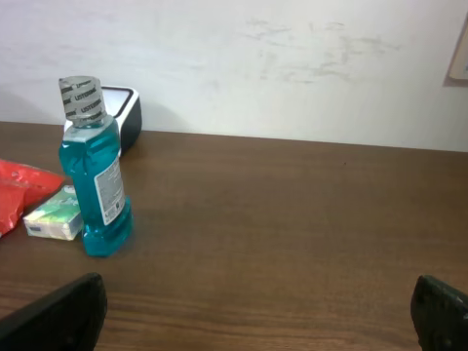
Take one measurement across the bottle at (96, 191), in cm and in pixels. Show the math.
Real size ≈ 17.6 cm
Opposite edges: (78, 76), (107, 255)
Size in pixels = √((107 − 78)² + (255 − 76)²) = 181 px
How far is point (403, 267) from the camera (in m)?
0.344
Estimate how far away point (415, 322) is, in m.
0.093
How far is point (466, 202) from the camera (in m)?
0.471
